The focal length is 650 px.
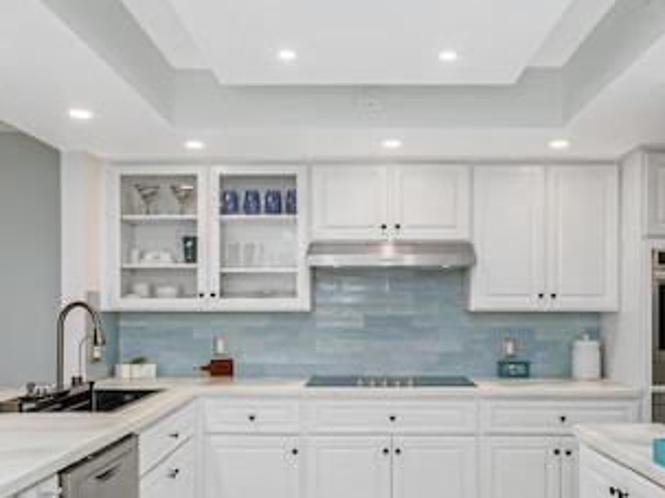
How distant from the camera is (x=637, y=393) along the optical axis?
11.4ft

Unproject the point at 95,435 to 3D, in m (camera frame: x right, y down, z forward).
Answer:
(-0.81, 0.65, 2.25)

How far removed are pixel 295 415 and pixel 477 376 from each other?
4.24ft

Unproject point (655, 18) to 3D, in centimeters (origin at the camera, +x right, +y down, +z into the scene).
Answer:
(115, -81, 233)

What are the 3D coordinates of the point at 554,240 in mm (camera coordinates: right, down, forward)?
(1344, -45, 3893)

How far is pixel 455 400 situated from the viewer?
3.53 metres

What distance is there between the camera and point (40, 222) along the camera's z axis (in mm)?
4300

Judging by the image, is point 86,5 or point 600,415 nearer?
point 86,5

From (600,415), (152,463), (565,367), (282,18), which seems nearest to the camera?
(282,18)

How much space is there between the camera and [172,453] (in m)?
3.12

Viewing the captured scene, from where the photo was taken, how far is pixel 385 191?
3973 millimetres

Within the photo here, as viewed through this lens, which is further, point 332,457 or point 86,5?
point 332,457

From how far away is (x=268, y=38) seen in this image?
8.44ft

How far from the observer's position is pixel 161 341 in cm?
429

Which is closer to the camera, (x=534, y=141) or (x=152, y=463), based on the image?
(x=152, y=463)

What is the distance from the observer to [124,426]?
8.13 feet

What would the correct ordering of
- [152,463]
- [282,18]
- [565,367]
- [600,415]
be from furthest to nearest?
[565,367] > [600,415] > [152,463] > [282,18]

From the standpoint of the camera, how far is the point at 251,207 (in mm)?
4073

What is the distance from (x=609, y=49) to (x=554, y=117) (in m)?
0.60

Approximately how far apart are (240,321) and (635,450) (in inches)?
106

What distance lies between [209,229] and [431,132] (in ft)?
4.82

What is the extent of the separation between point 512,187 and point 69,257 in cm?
263

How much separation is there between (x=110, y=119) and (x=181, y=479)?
1816 millimetres
